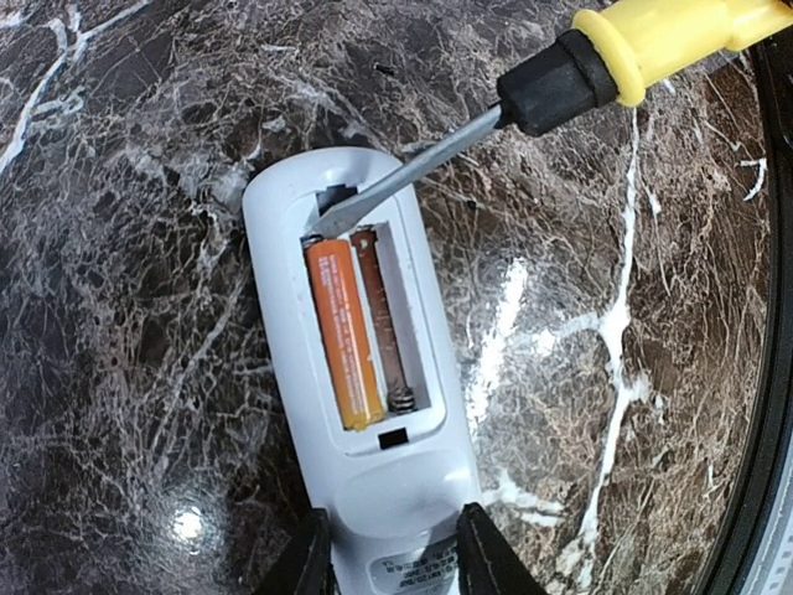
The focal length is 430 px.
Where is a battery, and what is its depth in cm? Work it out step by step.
Pixel: (328, 257)
Edge pixels: (325, 240), (364, 429)
Size in pixels = √((364 - 325)² + (429 - 240)²) = 193 px
Physical size ≈ 4.4 cm
Depth = focal length · physical size / size in pixels = 430 · 4.4 / 193 = 9.8 cm
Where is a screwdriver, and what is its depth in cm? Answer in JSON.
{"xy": [617, 50], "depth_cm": 5.1}
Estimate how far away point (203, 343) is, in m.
0.107
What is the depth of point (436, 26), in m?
0.135
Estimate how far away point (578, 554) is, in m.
0.122
